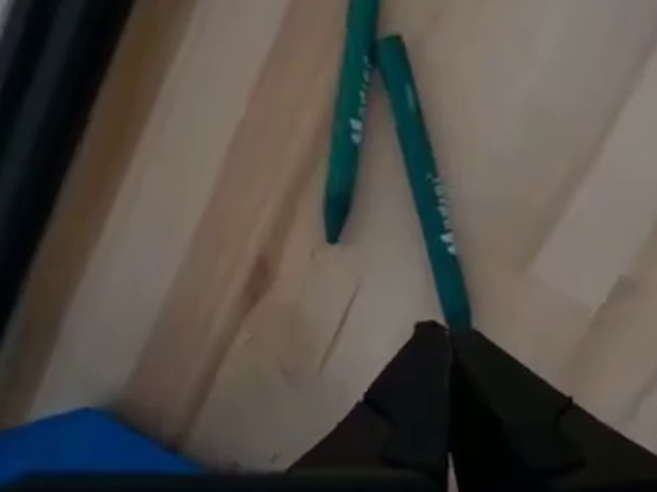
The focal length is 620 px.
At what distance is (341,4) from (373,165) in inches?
1.72

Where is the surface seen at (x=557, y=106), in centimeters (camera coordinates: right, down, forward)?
(6.1, -3.7, 15.7)

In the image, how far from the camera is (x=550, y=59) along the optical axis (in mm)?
156

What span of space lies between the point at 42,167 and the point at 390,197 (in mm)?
99

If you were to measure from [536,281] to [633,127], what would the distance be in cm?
4.8

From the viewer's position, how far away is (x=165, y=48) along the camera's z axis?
17.9cm

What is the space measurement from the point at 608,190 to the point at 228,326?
0.116m

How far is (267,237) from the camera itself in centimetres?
18.1

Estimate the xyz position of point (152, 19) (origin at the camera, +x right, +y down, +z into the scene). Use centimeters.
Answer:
(-4.8, -6.3, 17.8)

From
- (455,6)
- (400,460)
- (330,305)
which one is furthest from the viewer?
(330,305)

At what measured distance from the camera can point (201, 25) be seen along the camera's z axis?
0.574 feet

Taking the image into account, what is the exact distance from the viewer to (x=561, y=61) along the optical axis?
155mm

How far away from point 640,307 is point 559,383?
0.103ft

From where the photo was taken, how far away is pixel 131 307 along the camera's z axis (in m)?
0.195

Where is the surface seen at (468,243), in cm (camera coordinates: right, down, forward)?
(3.9, -0.1, 16.8)

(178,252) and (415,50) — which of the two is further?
(178,252)

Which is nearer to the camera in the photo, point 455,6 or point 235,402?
point 455,6

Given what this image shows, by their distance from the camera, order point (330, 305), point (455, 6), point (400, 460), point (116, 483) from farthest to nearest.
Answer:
point (330, 305), point (455, 6), point (400, 460), point (116, 483)

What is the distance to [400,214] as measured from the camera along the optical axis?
6.75 inches

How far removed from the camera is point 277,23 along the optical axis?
17.0cm

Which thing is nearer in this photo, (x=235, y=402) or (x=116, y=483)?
(x=116, y=483)

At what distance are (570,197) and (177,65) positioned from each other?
0.379ft

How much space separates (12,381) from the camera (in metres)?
0.209
